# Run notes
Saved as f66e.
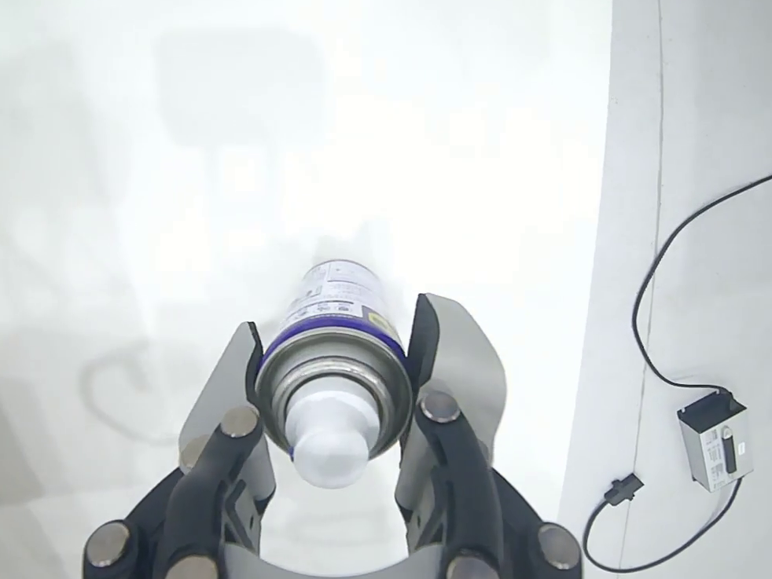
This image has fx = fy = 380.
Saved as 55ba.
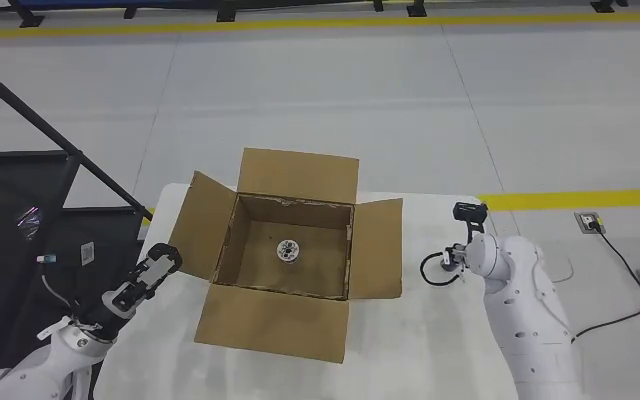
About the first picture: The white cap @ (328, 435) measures 2.1 centimetres across.
